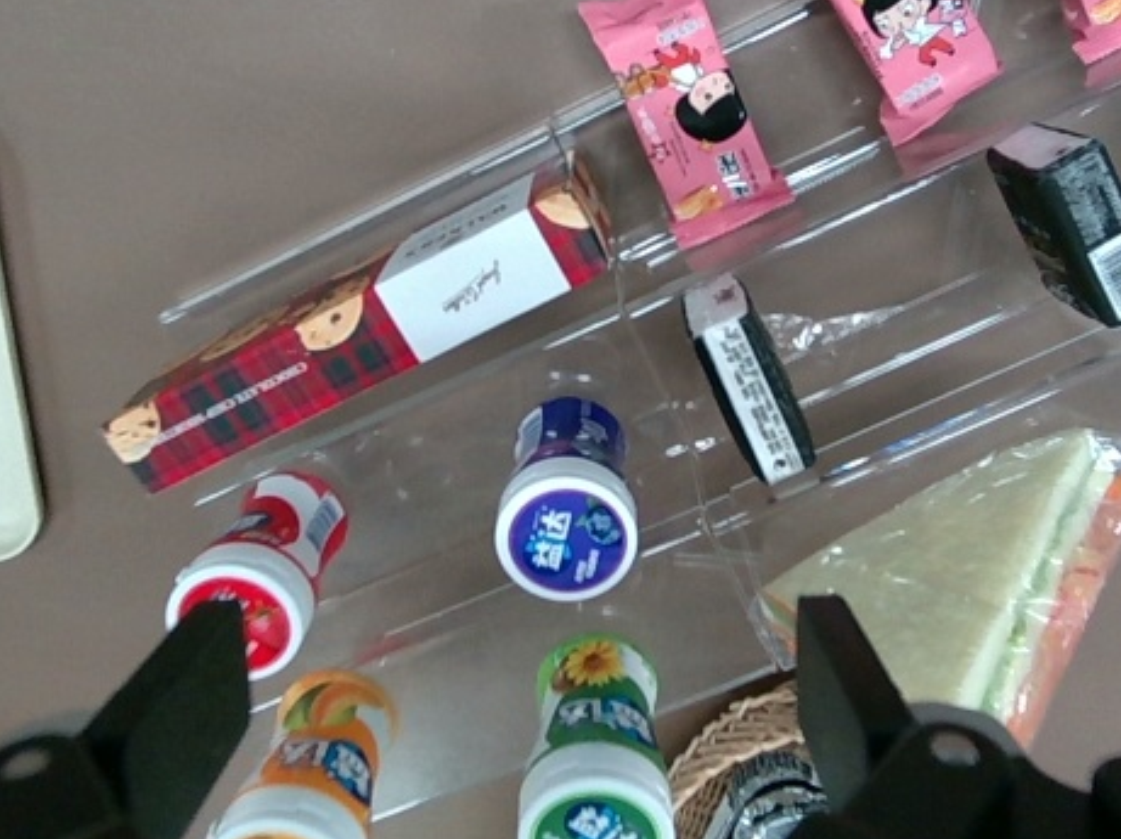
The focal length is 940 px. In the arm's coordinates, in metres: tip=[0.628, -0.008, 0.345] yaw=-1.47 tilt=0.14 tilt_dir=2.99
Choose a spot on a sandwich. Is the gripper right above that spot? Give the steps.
Sandwich: at (969, 565)
Spot straight below the gripper: (588, 258)
Error right in the image ≈ 0.134 m
Error up in the image ≈ -0.092 m
Image right, in the arm's axes = (cos(yaw), sin(yaw)) = (cos(-1.47), sin(-1.47)) = (0.101, -0.995)
Image up, in the arm's axes = (-sin(yaw), cos(yaw)) = (0.995, 0.101)
Move = error right × image right + error up × image up = 0.134 × (0.101, -0.995) + (-0.092) × (0.995, 0.101) = (-0.078, -0.143) m
Goal = tip + move = (0.628, -0.008) + (-0.078, -0.143) = (0.550, -0.151) m
Length of the move = √((-0.078)² + (-0.143)²) = 0.163 m
Lined up (within 0.02 m)? 0.163 ≥ 0.02, so no
